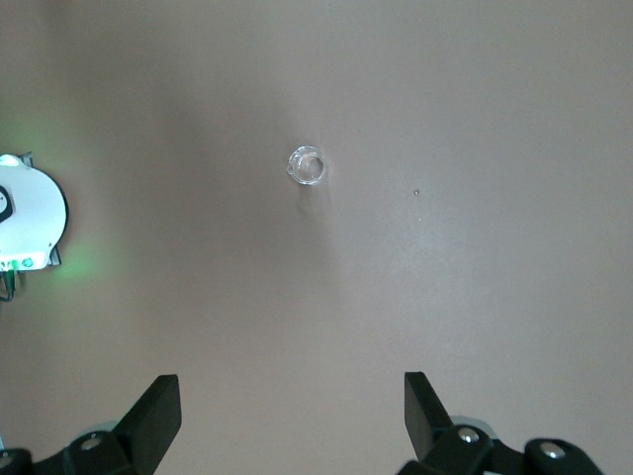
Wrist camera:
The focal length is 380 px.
Judging by eye, the spot at pixel (260,66) is 573mm from the camera.
The spot at pixel (218,142) is at a depth of 590mm.
Measured point to point, the spot at pixel (99,200) and the spot at pixel (232,318) are 292mm apart.
Going straight from the spot at pixel (218,142) to the spot at pixel (260,66) covers 130mm.
Measured from the camera, the spot at pixel (381,411) is 592mm away.
